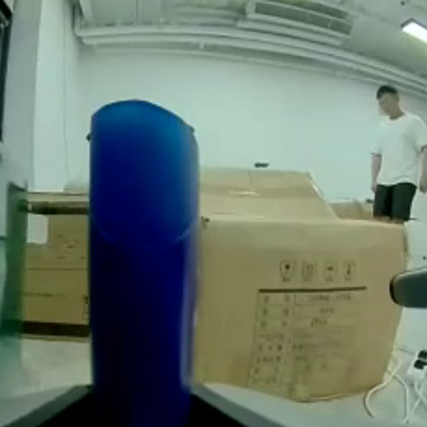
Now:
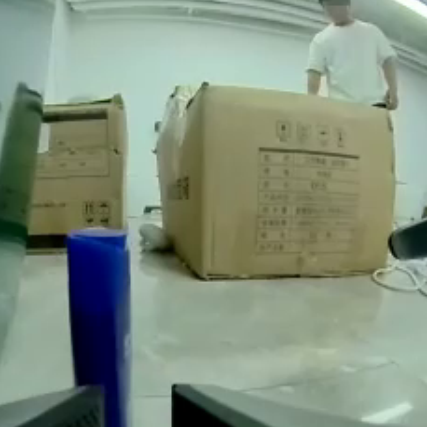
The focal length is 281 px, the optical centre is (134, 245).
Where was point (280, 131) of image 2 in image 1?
[284, 270]
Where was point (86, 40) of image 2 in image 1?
[96, 73]
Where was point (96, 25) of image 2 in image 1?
[106, 59]
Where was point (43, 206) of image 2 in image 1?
[40, 295]
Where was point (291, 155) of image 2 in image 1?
[293, 295]
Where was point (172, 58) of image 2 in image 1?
[182, 94]
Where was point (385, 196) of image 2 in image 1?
[388, 319]
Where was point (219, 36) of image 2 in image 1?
[230, 70]
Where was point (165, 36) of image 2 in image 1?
[175, 71]
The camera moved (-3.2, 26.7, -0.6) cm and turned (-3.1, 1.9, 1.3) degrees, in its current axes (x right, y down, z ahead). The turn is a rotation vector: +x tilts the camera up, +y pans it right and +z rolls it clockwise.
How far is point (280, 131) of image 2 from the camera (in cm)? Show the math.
In image 1: (284, 270)
Lens distortion: too large to triangulate
Depth by eye ~ 55.5 cm
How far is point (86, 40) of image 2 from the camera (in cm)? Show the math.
In image 1: (96, 73)
Lens distortion: too large to triangulate
Depth by eye ~ 288.0 cm
